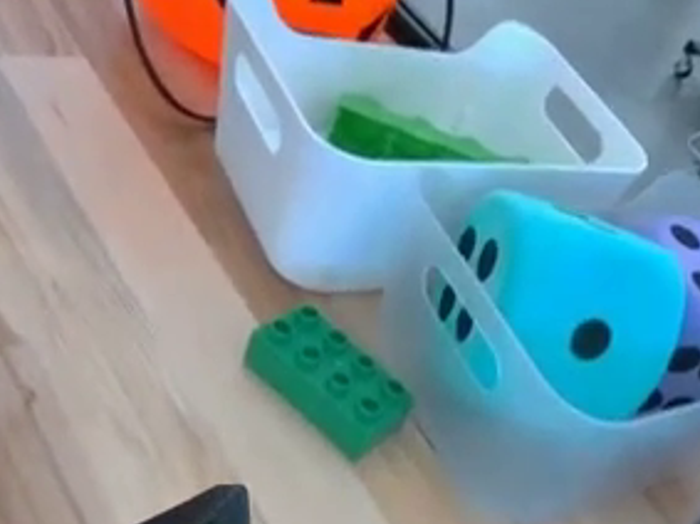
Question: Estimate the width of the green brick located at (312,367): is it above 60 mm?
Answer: no

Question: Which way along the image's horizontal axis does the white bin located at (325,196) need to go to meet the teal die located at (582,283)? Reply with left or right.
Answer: right

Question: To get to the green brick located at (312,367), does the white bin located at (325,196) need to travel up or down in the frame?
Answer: down

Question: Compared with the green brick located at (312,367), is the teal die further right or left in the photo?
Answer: right

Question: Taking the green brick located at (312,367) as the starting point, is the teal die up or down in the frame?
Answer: up

